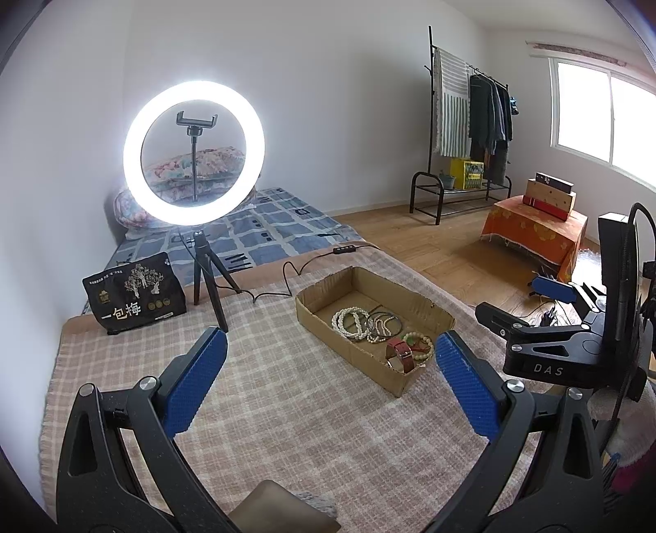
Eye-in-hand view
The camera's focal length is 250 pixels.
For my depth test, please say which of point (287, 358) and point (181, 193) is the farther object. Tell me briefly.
The farther one is point (181, 193).
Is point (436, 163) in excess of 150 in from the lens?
no
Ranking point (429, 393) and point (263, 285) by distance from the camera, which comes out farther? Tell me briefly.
I'd go with point (263, 285).
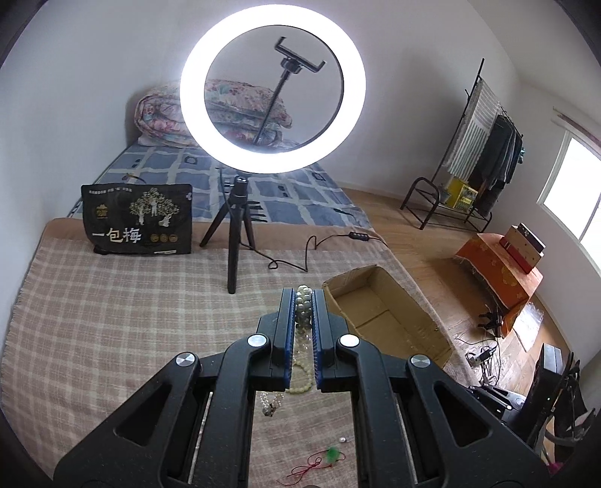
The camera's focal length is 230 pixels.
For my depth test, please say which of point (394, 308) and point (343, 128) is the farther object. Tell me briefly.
The farther one is point (394, 308).
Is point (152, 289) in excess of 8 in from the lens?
yes
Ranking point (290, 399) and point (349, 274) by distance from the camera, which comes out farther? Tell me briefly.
I'd go with point (349, 274).
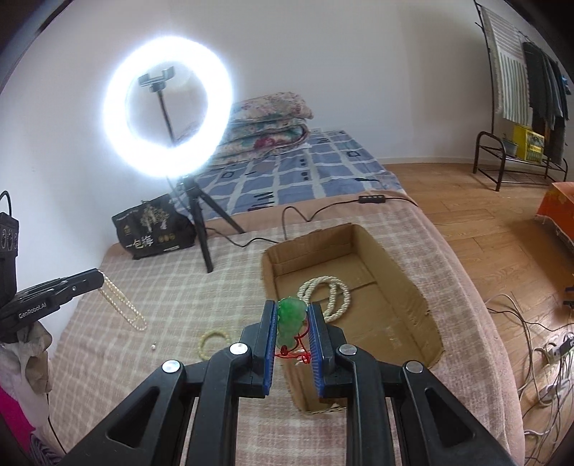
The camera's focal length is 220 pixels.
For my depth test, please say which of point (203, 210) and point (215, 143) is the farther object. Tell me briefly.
The farther one is point (203, 210).
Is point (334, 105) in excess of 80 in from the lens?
no
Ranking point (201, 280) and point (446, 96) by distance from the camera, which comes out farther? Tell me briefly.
I'd go with point (446, 96).
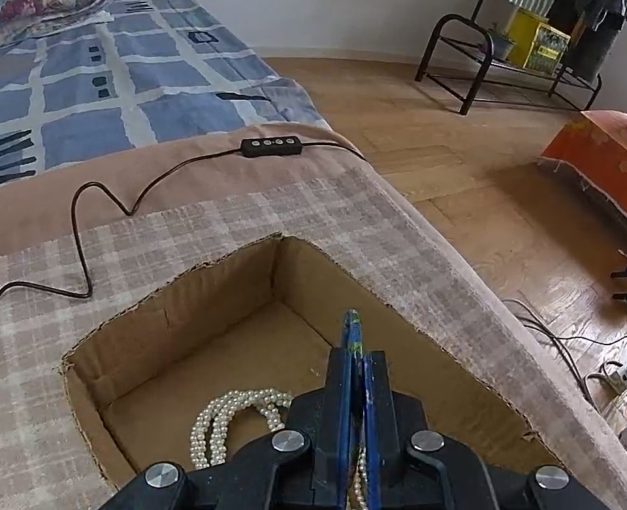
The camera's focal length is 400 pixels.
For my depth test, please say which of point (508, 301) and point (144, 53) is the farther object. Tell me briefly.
The farther one is point (508, 301).
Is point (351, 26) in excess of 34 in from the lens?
yes
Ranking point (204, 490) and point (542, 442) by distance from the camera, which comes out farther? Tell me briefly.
I'd go with point (542, 442).
